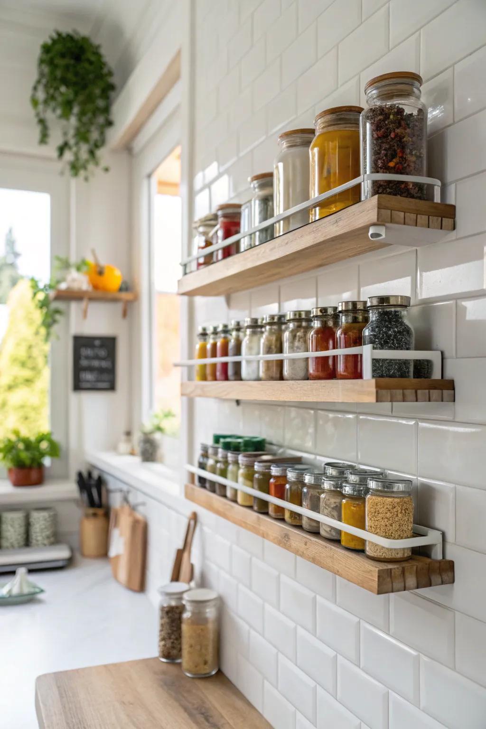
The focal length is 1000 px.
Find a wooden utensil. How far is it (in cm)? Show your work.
Pixel: (185, 555)
Opposite edges: (179, 582), (194, 511)
Apparent size = √((194 − 179)² + (582 − 511)²) = 73 px
Actual size ≈ 14.3 cm
Distance from the camera = focal length × actual size / apparent size = 1000 × 14.3 / 73 = 195.9 cm
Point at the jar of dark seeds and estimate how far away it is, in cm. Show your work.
Pixel: (389, 334)
Opposite edges: (386, 296), (393, 376)
Apparent size = √((393 − 386)² + (376 − 296)²) = 80 px
Actual size ≈ 9.7 cm
Distance from the camera = focal length × actual size / apparent size = 1000 × 9.7 / 80 = 121.2 cm
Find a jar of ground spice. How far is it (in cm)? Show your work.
Pixel: (389, 517)
Opposite edges: (388, 561), (389, 478)
Apparent size = √((389 − 388)² + (561 − 478)²) = 83 px
Actual size ≈ 10.0 cm
Distance from the camera = focal length × actual size / apparent size = 1000 × 10.0 / 83 = 120.5 cm
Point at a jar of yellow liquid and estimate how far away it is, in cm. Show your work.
Pixel: (334, 159)
Opposite edges: (329, 214), (340, 107)
Apparent size = √((340 − 329)² + (214 − 107)²) = 108 px
Actual size ≈ 13.9 cm
Distance from the camera = focal length × actual size / apparent size = 1000 × 13.9 / 108 = 128.7 cm
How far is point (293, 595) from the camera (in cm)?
155.3
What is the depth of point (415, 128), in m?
1.20
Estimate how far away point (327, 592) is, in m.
1.46
